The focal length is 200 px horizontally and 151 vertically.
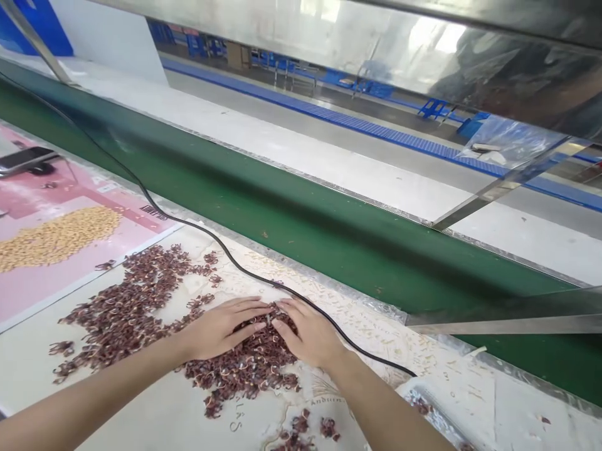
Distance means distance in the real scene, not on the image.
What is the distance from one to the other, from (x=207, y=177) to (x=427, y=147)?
382.2cm

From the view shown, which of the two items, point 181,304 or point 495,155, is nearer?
point 181,304

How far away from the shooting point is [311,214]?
0.637 meters

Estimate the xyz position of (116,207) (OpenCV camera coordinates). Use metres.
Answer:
(-0.498, -0.064, 0.552)

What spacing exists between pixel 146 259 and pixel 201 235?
0.424 feet

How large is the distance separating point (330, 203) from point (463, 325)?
0.519 meters

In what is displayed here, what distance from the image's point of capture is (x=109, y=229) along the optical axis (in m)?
0.503

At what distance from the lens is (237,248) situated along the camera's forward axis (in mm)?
505

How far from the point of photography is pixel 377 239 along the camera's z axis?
605mm

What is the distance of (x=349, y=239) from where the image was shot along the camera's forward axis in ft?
1.923

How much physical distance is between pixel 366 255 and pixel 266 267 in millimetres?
279

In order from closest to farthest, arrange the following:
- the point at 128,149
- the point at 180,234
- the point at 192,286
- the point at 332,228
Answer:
the point at 192,286 → the point at 180,234 → the point at 332,228 → the point at 128,149

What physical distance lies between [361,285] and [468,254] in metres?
0.426

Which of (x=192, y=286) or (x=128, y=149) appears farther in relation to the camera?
(x=128, y=149)

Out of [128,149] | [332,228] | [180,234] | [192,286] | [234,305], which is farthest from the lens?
[128,149]

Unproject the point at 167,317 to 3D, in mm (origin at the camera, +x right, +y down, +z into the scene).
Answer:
(-254, 233, 380)

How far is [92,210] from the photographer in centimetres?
52.5

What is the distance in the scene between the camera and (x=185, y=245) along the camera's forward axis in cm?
49.7

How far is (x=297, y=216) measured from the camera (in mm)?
622

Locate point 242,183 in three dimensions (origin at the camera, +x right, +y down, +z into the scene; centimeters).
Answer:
(-19.8, -18.8, 69.0)

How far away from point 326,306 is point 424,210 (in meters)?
0.616

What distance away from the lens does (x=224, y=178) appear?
0.698 metres
